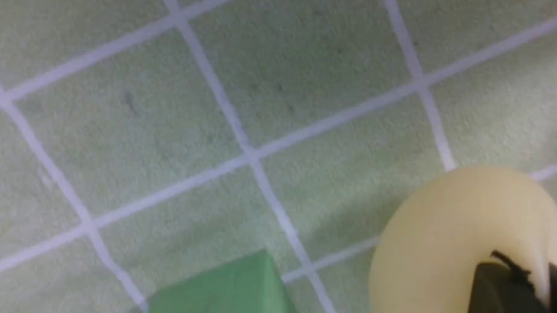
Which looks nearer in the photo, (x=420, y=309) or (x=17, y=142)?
(x=420, y=309)

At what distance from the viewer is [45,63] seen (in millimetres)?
134

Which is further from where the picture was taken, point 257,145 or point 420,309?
point 257,145

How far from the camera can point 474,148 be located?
0.473 feet

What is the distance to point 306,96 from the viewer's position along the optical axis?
0.454 ft

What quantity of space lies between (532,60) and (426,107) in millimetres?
29

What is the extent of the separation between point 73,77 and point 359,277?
92 millimetres

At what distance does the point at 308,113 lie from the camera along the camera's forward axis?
0.140 metres

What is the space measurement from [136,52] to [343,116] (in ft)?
0.175

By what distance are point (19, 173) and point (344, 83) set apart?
0.280 ft

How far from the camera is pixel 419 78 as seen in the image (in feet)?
0.453

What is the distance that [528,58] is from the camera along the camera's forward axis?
138 millimetres

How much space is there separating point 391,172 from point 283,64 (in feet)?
0.134

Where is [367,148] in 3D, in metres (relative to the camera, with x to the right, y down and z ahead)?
(0.023, -0.002, 0.143)

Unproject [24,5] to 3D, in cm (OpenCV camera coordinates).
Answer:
(-5.8, -3.5, 13.0)

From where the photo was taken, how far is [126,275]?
15.1cm

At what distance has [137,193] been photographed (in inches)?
5.68

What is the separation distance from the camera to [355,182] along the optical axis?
0.146 meters

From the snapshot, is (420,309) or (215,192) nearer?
(420,309)

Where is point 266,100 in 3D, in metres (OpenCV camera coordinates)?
(-0.003, -0.014, 0.138)

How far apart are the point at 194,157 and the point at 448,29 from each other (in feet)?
0.235
